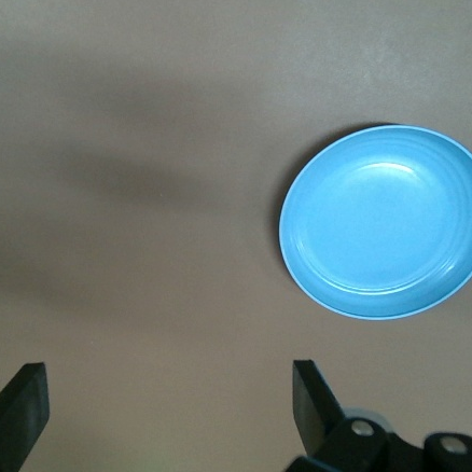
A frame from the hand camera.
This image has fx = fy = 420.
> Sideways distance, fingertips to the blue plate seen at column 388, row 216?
right: 20.1 centimeters
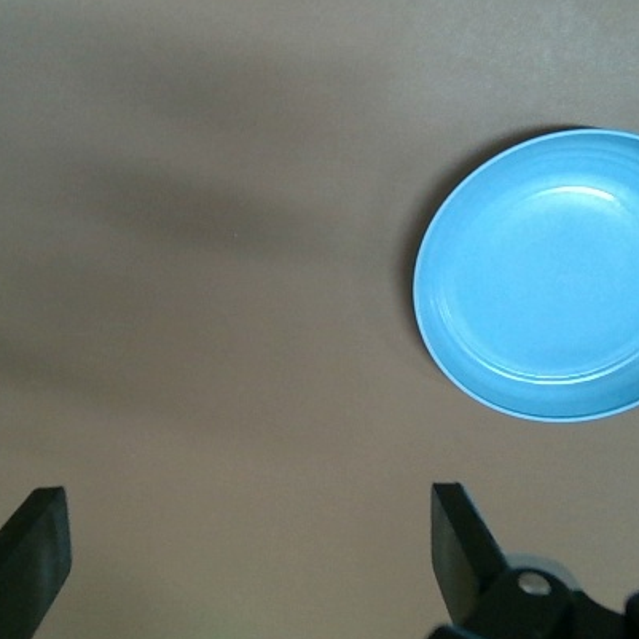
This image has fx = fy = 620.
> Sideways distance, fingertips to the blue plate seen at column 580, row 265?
right: 20.3 centimeters
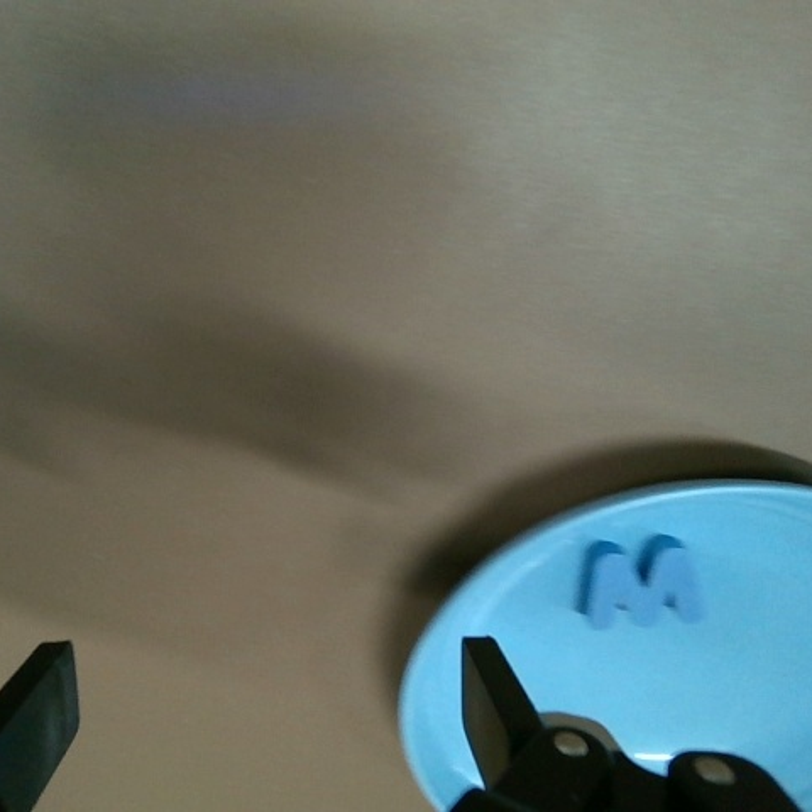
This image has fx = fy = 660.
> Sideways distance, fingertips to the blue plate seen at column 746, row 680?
right: 17.4 centimeters
